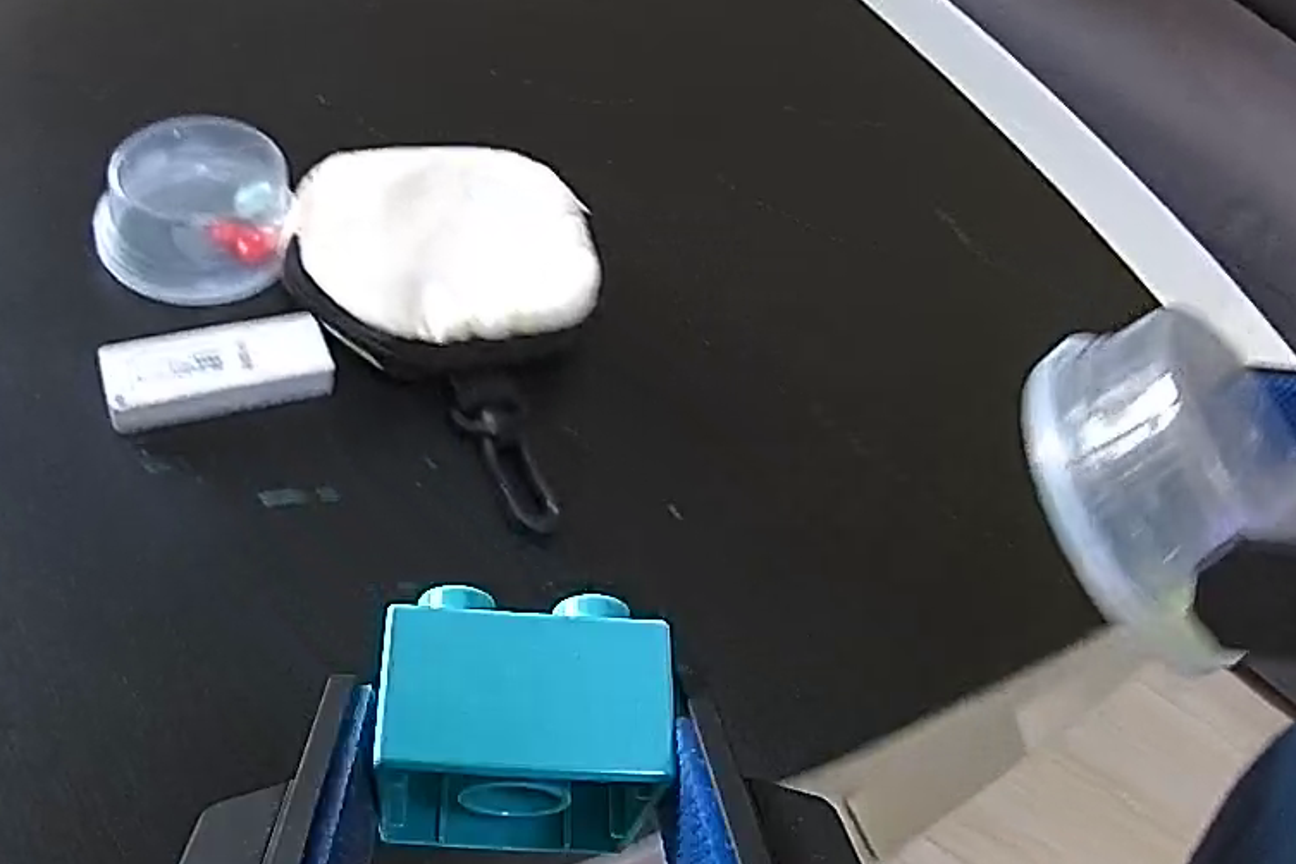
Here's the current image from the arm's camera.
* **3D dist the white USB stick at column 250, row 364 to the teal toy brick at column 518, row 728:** 17 centimeters
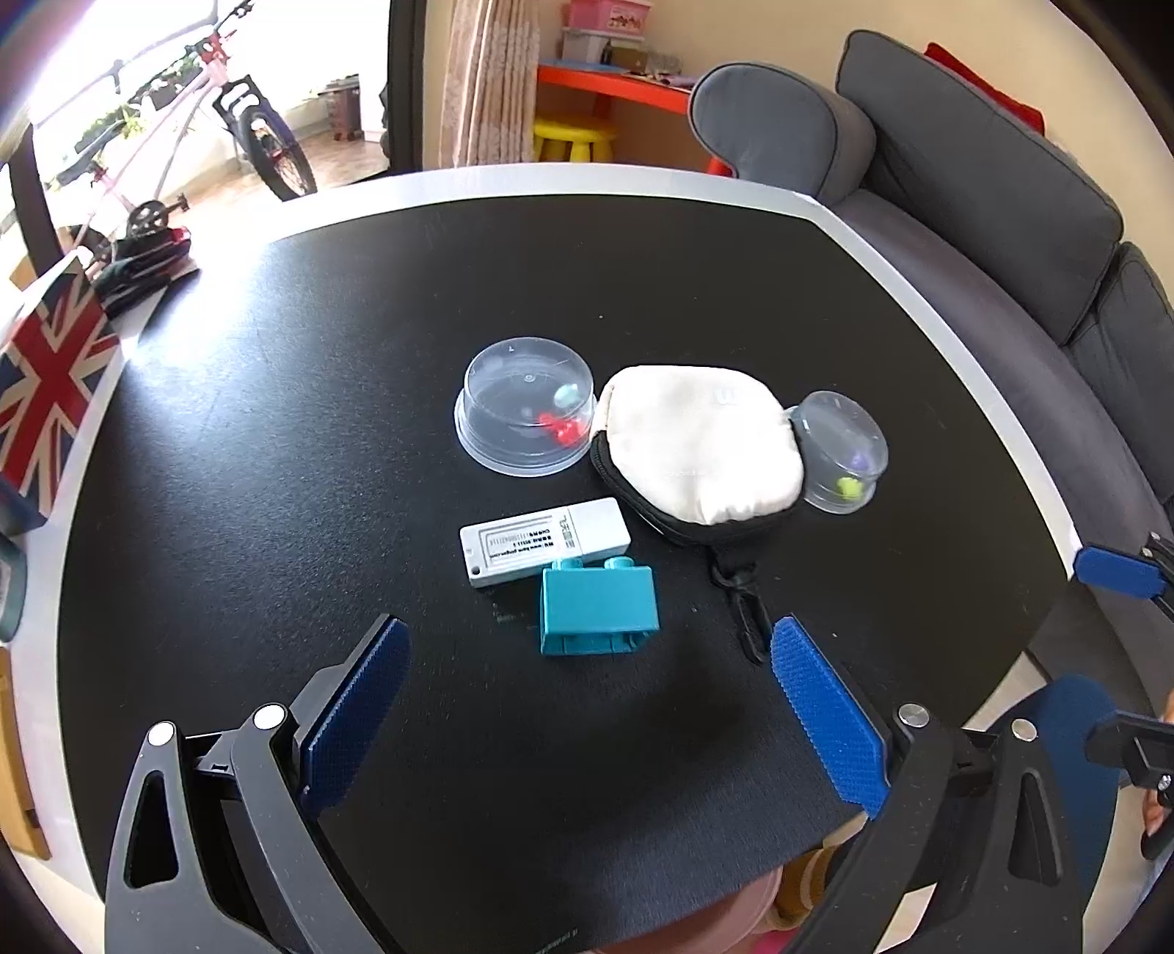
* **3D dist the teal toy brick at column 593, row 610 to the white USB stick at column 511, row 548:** 4 centimeters
